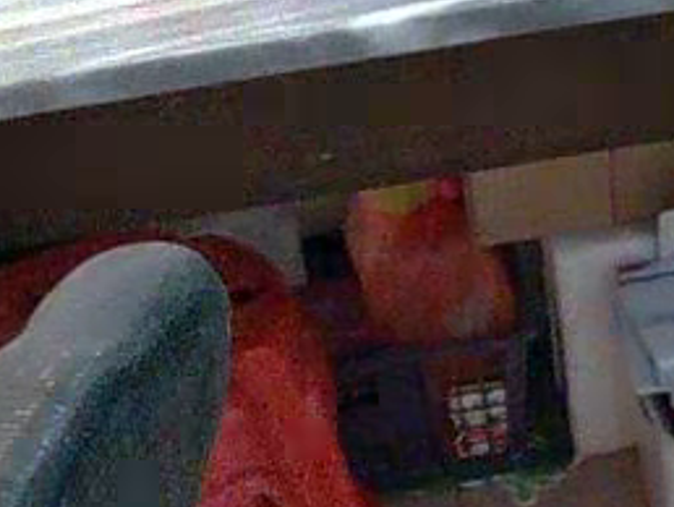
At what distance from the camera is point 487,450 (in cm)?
119.8

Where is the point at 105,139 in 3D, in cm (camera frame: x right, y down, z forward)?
(-9.8, -4.9, 48.0)

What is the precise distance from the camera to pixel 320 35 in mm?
446

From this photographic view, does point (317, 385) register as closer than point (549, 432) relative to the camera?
Yes

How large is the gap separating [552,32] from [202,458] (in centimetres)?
37.7

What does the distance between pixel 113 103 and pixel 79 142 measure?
0.094 ft

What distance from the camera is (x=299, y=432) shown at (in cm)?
71.4

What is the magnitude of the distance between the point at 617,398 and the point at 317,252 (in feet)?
1.221

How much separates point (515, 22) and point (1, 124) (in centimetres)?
22.0

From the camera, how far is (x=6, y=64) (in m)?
0.484

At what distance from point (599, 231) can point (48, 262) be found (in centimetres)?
51.3

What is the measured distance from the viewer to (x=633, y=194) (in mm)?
1030

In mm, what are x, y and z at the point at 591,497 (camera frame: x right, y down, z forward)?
(280, 269, 1140)

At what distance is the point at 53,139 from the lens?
479mm

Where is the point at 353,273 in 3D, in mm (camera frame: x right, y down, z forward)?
(22, 21, 1170)

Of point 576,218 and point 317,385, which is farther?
point 576,218

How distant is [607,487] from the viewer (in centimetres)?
114.9

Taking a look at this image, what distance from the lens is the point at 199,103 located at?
1.528 feet

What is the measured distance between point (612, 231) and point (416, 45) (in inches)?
24.93

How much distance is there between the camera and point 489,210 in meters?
1.040

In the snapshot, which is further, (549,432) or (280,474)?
(549,432)
